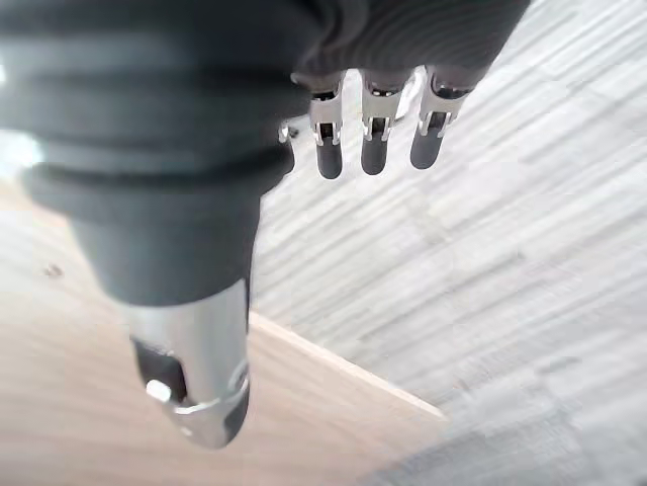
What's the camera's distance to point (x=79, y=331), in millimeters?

176 mm

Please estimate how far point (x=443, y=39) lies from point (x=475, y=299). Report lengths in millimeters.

612 mm

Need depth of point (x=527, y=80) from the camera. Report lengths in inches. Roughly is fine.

31 in

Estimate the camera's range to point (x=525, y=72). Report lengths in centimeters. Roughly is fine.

80 cm

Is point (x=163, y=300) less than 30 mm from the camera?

Nope

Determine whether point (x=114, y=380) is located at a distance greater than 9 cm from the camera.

Yep

